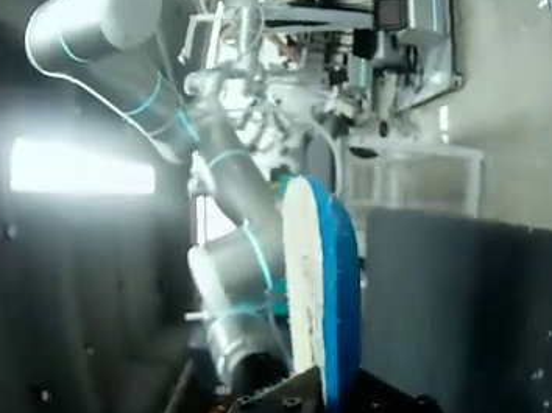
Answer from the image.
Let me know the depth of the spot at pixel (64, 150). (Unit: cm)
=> 190.7 cm
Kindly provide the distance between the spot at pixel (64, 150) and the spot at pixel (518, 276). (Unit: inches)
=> 95.3 in
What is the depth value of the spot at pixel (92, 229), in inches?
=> 134.5 in
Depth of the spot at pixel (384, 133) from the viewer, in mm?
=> 2843 mm
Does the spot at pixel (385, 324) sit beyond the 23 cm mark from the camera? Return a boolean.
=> True
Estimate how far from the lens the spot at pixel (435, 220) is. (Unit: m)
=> 0.393 m
